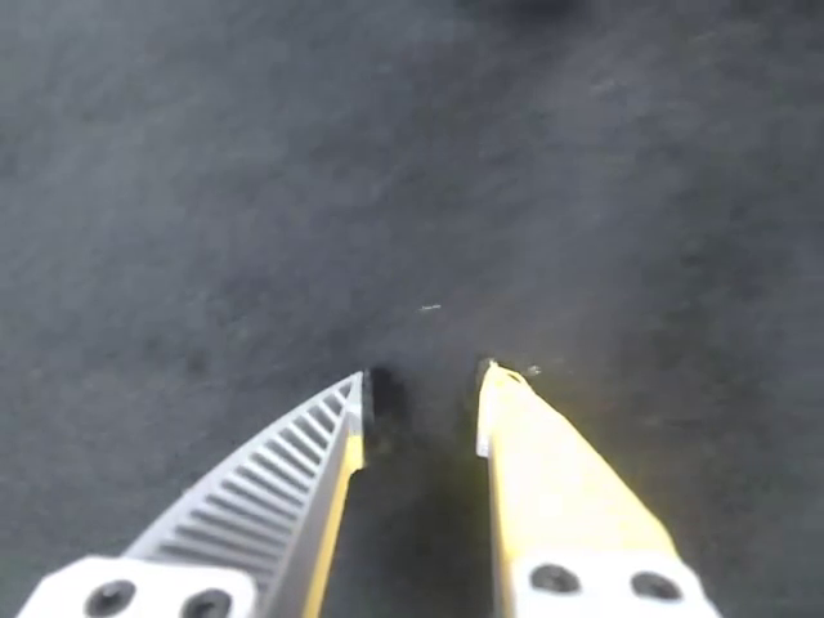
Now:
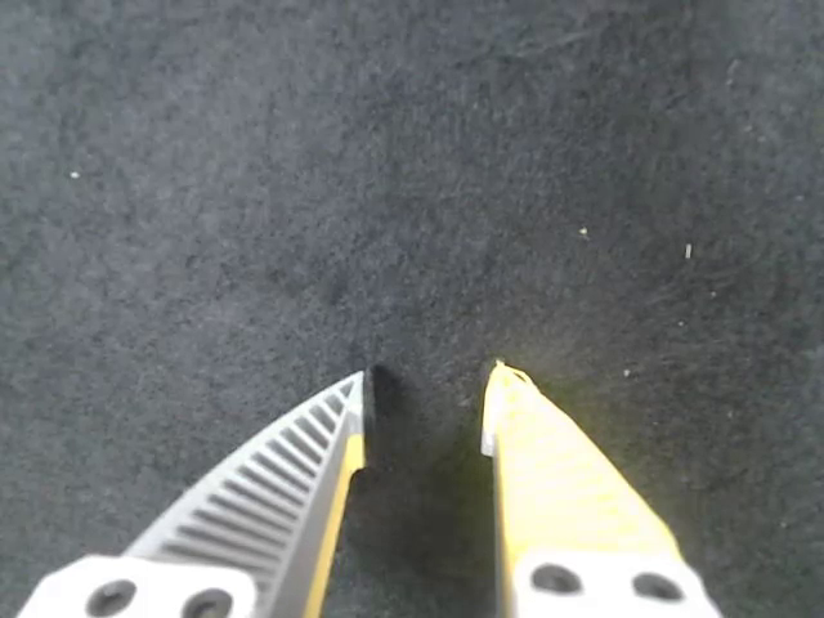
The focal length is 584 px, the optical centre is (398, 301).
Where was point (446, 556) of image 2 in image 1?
out of view
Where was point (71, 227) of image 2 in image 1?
out of view
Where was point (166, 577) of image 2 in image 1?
on the gripper
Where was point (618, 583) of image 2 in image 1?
on the gripper
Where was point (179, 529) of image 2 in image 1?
on the gripper
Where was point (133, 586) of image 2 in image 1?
on the gripper
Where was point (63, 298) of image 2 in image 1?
out of view
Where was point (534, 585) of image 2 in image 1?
on the gripper
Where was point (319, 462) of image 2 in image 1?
on the gripper
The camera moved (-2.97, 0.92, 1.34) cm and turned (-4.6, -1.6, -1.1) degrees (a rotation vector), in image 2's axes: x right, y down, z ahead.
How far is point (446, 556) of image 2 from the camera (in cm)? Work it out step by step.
In image 1: out of view, so can't triangulate
Estimated depth ≈ 16.9 cm
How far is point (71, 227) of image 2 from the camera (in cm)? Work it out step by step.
In image 1: out of view, so can't triangulate
Estimated depth ≈ 15.3 cm
